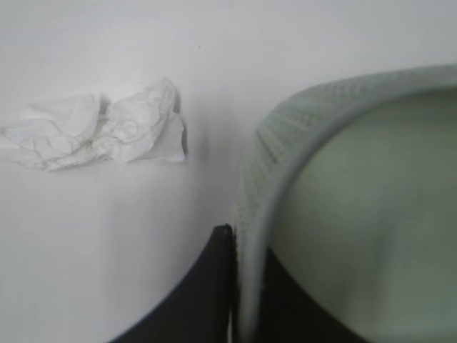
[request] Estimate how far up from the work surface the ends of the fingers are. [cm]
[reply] 10.3 cm.
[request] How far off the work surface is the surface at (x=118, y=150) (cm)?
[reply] 1.7 cm.
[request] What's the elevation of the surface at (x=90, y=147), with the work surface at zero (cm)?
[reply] 1.7 cm.
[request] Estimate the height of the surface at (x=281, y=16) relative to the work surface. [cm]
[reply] 0.0 cm.
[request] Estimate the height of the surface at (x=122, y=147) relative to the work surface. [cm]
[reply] 1.8 cm.
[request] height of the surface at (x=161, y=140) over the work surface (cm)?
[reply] 2.6 cm.
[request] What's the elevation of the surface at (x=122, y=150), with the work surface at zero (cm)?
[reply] 1.8 cm.
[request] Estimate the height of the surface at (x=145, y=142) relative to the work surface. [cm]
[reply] 2.7 cm.
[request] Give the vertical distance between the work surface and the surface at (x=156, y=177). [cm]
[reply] 0.0 cm.
